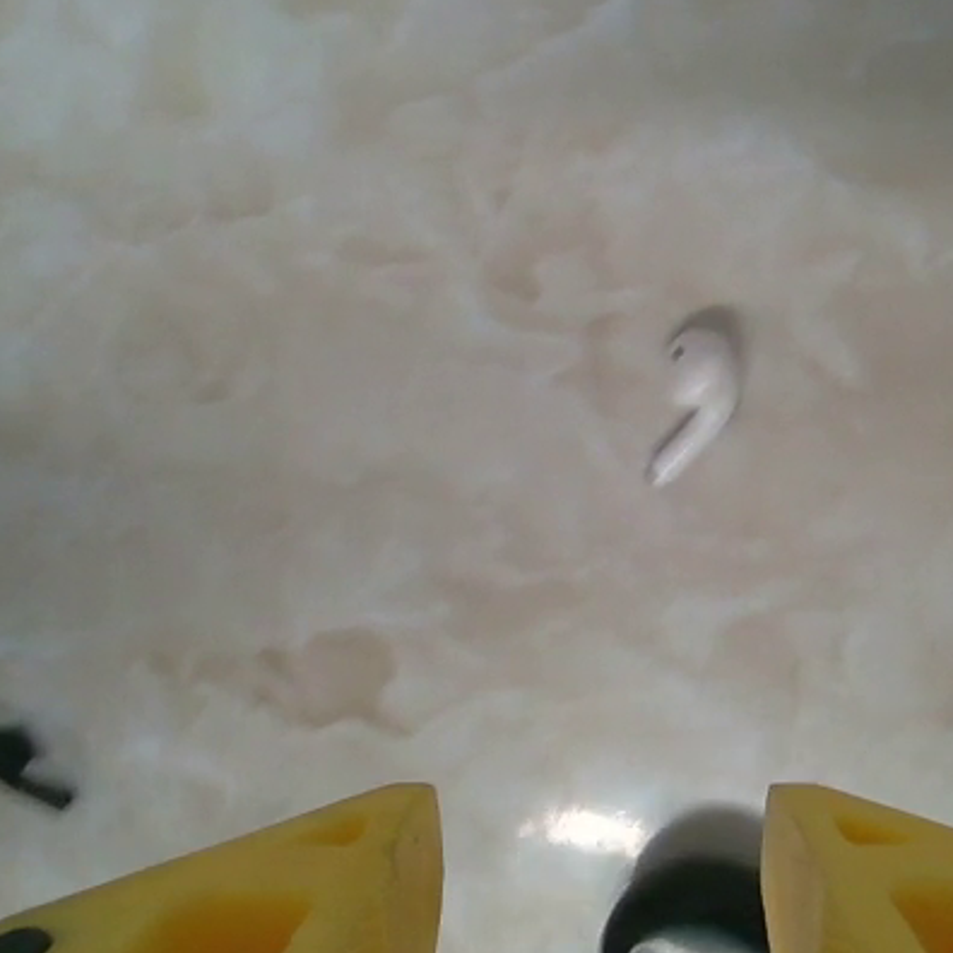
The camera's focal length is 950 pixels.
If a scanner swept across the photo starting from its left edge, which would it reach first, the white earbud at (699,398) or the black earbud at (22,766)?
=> the black earbud
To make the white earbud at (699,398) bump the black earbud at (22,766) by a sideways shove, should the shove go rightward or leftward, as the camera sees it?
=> leftward
